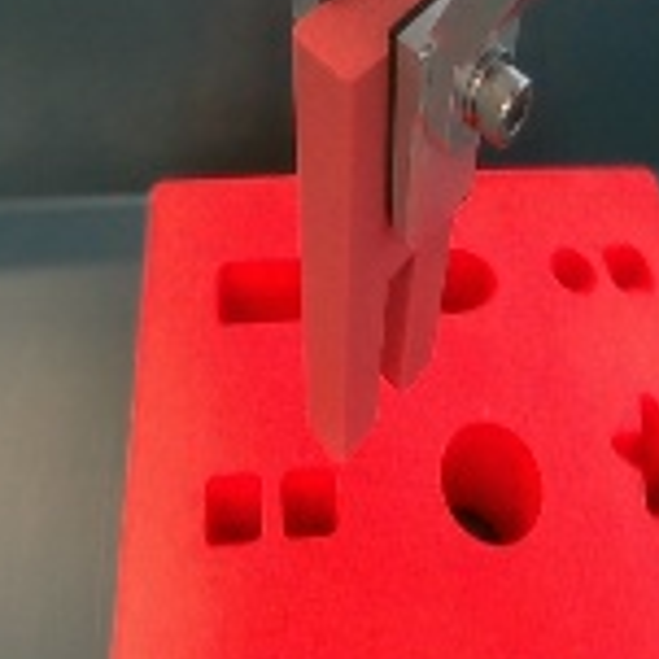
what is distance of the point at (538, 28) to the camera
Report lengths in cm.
I'd estimate 33.8 centimeters.

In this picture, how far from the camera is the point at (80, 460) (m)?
Somewhere near 0.284 meters.

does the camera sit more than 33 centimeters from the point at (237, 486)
No.

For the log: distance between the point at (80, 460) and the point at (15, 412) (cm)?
Estimated: 3.5 centimeters.

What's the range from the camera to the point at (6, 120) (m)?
Roughly 0.329 meters.

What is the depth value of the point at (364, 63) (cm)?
I'd say 11.2 centimeters.

